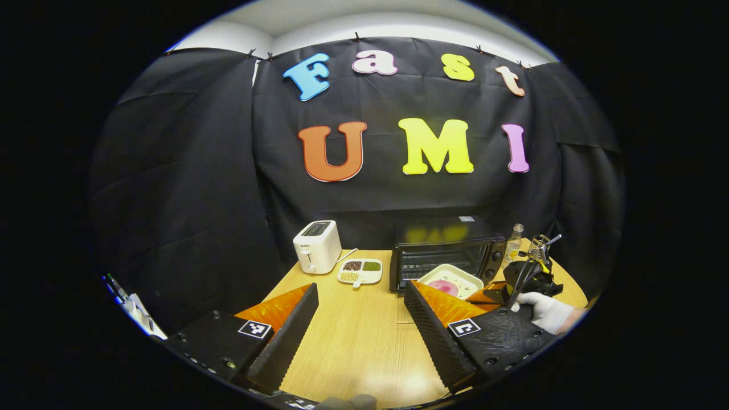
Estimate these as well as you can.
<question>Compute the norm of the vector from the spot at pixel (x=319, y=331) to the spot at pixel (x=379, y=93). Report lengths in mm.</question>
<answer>971 mm</answer>
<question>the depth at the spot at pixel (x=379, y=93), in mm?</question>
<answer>645 mm</answer>
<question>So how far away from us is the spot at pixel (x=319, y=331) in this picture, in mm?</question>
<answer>333 mm</answer>
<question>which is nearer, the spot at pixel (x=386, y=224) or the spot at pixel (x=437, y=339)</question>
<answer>the spot at pixel (x=437, y=339)</answer>
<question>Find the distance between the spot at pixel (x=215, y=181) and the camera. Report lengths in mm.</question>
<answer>493 mm</answer>
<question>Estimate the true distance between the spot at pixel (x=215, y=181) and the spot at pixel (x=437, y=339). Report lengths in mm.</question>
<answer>739 mm</answer>
